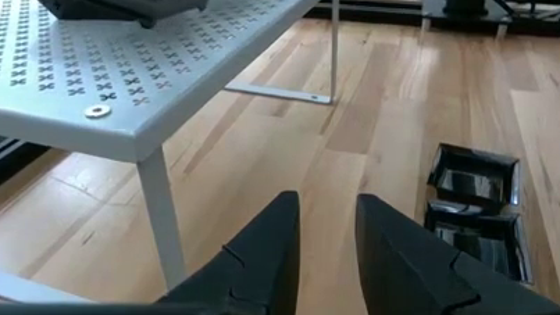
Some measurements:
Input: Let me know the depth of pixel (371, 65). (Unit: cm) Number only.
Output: 55.8
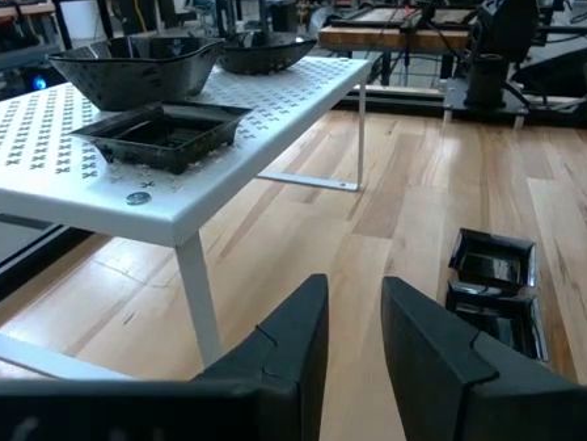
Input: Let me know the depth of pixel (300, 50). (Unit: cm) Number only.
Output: 38.7
